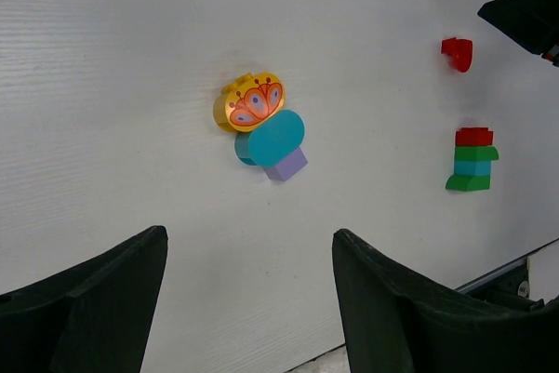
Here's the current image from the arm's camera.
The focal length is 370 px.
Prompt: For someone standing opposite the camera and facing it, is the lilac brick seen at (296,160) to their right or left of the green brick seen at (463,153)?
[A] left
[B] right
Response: [B]

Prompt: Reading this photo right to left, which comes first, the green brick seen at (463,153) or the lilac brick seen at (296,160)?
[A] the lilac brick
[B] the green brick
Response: [B]

